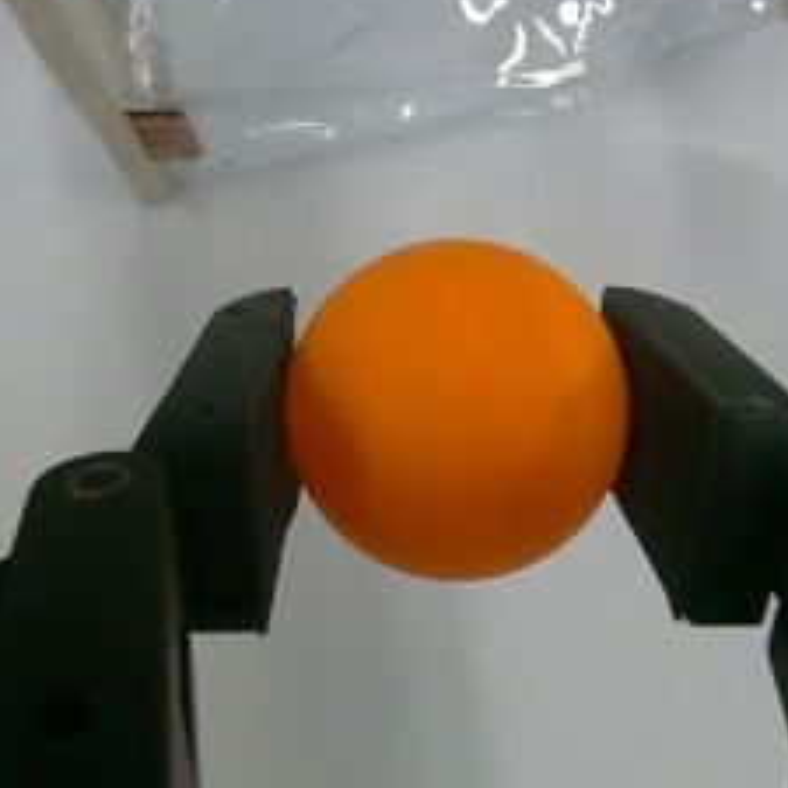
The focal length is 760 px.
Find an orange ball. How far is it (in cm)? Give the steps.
Pixel: (453, 379)
Edge pixels: (288, 408), (625, 408)
Span in pixels = 625 - 288 = 337 px
Real span ≈ 4.2 cm
Distance from the camera = focal length × real span / span in pixels = 760 × 4.2 / 337 = 9.5 cm
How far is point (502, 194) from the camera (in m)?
0.271
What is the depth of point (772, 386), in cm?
8.0
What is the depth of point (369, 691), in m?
0.268
